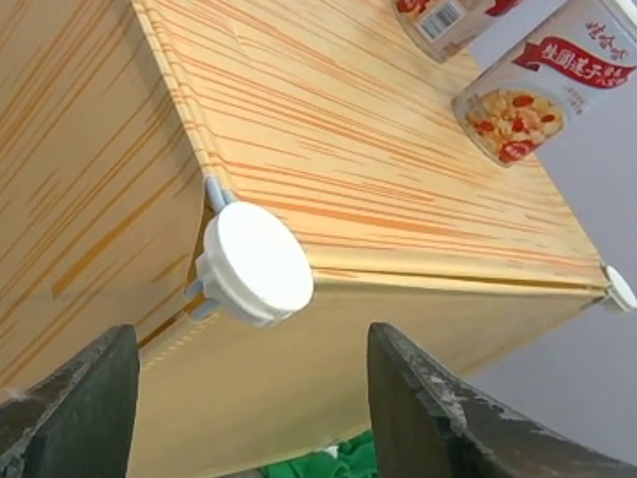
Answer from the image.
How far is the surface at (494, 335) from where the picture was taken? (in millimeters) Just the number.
468
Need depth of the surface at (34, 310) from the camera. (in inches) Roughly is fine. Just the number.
10
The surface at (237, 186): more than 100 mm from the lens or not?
Yes.
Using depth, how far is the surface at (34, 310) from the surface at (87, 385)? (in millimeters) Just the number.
175
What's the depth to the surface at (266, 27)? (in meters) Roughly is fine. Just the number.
0.32
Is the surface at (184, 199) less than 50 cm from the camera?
Yes.
